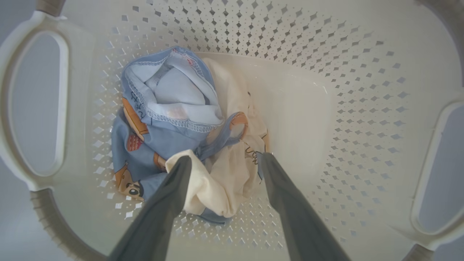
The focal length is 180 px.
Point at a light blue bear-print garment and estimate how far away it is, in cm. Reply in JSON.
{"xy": [169, 96], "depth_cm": 16.3}
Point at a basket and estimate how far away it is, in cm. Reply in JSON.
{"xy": [348, 65], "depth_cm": 18.0}
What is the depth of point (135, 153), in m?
0.17
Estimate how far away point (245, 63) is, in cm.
21.7
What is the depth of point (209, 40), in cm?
18.5
